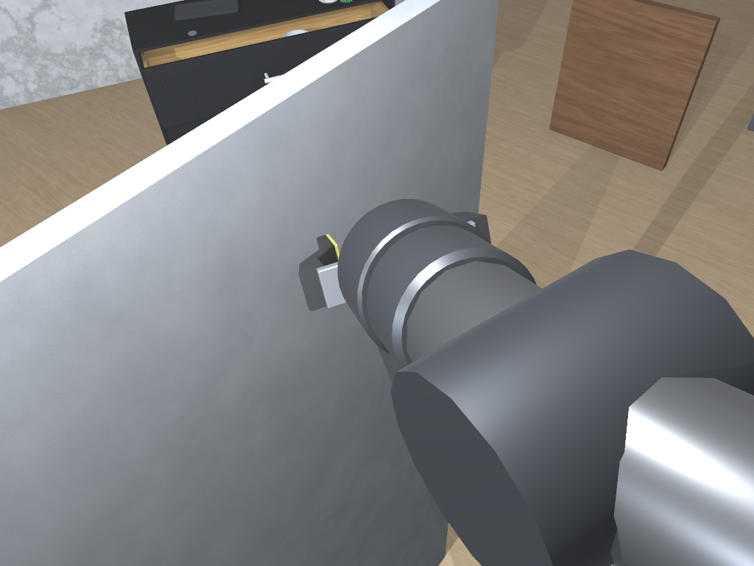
Checking the spot at (422, 295) against the spot at (293, 340), the farther from the camera turns out to be the spot at (293, 340).
The actual distance between the spot at (621, 545) and the spot at (293, 340) is close to 34.6 cm.
The scene depth at the spot at (621, 545) is 14.9 cm.
Between the spot at (557, 306) and the spot at (546, 76), the one that lies farther from the camera is the spot at (546, 76).
The segment joining the spot at (177, 189) and the spot at (546, 76) has a length of 277.9 cm.
